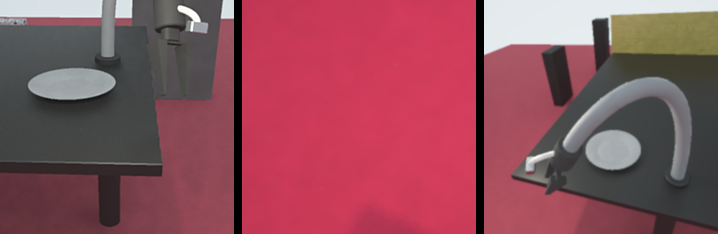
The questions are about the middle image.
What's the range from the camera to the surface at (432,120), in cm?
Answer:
94.2 cm
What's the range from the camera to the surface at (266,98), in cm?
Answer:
97.1 cm
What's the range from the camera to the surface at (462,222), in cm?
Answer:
86.3 cm
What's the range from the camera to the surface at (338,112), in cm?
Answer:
95.5 cm
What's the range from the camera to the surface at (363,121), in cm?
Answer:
94.6 cm
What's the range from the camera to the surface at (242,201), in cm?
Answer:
90.0 cm
